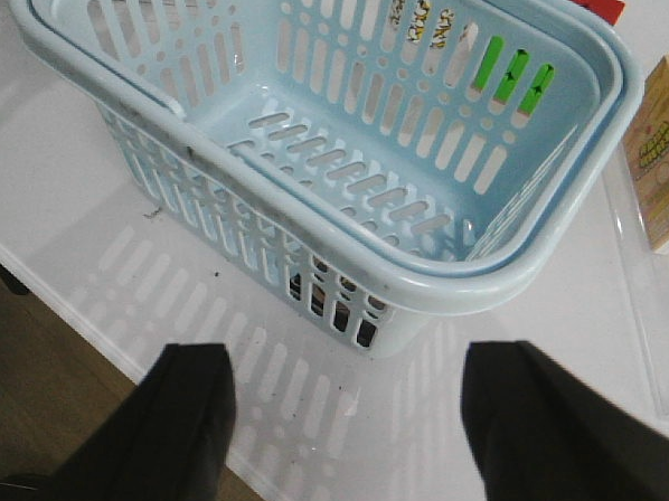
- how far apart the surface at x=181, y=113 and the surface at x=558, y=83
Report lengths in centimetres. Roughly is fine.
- I get 23cm.
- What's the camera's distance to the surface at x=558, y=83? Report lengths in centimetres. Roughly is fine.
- The depth is 35cm.
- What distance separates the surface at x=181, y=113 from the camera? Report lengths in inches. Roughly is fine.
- Approximately 10in.
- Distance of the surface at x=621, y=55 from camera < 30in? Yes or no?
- yes
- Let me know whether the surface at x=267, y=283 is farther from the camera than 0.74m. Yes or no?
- no
